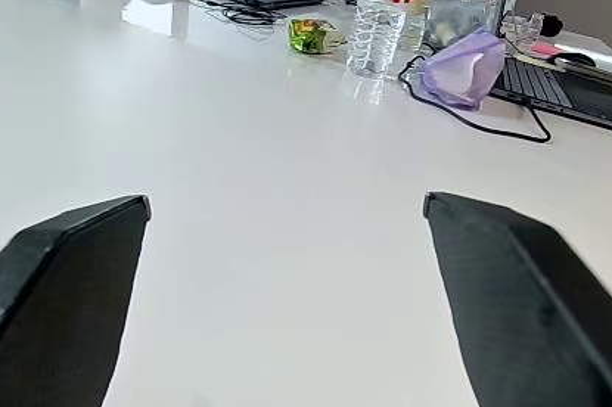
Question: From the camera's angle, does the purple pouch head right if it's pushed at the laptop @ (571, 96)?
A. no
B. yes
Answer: B. yes

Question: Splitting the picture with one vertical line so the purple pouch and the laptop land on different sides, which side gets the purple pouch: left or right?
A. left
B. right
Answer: A. left

